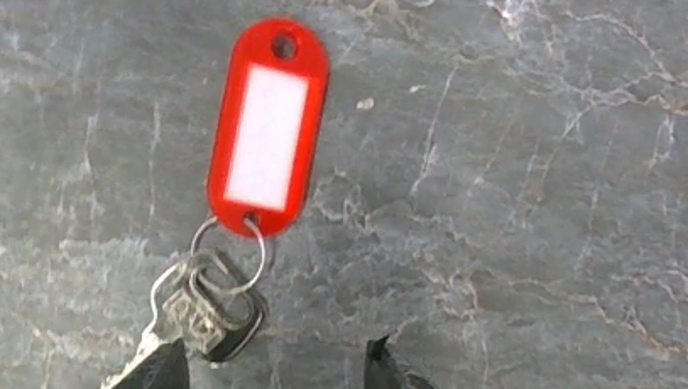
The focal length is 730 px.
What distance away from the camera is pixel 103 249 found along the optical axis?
0.165 m

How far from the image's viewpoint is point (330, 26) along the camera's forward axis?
6.80 inches

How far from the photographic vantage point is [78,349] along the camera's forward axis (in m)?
0.163

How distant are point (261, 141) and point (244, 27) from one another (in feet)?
0.091

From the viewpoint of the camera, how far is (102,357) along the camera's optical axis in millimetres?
163

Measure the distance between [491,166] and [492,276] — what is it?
0.083 ft

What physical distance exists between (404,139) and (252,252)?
44 mm

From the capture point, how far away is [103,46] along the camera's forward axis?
6.65 inches

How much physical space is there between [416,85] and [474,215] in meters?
0.033

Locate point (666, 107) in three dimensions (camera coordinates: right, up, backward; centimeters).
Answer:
(7.4, 1.9, -17.7)

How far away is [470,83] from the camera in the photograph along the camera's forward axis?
0.571 feet

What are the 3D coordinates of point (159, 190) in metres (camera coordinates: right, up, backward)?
(-0.043, 0.001, -0.167)

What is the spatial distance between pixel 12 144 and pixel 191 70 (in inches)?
1.77

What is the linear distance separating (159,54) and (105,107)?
0.057 ft

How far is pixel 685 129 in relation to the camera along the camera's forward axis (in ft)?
0.580

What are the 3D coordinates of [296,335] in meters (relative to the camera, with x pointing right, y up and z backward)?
(-0.011, -0.033, -0.167)

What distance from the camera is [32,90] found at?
0.547ft

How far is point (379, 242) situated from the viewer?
0.557 ft
